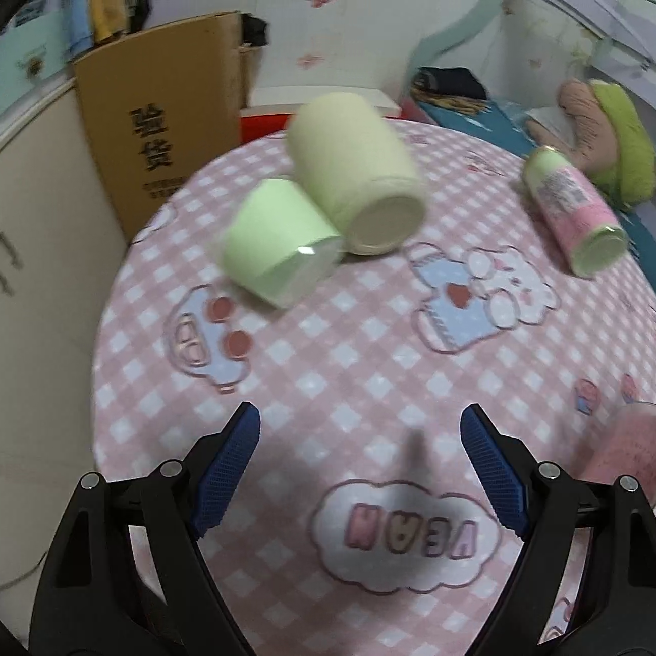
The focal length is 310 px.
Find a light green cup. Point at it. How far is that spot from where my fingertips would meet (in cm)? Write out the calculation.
Where the fingertips would meet: at (360, 406), depth ≈ 13.1 cm
Light green cup: at (279, 247), depth ≈ 13.3 cm
Forward = object depth - fingertip depth = 13.3 - 13.1 = 0.2 cm
Right of the fingertips ≈ -3.6 cm
Down from the fingertips ≈ -7.0 cm
Straight-line distance = √(forward² + right² + down²) = √(0.2² + (-3.6)² + (-7.0)²) = 7.9 cm
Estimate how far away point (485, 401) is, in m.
0.164
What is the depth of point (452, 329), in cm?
18.5
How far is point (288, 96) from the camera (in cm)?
103.1
